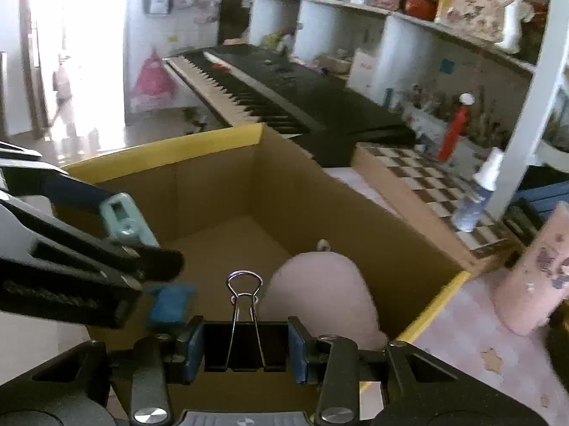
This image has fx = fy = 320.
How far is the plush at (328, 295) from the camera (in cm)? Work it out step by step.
Physical size: about 8.2 cm
Edge pixels: (272, 278), (376, 310)
Apparent size = sqrt((376 - 272)^2 + (310 - 278)^2) = 109 px
Distance = focal length * physical size / apparent size = 320 * 8.2 / 109 = 24.1 cm
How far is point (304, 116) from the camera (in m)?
0.592
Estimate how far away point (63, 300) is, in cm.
9.0
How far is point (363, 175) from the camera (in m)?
0.495
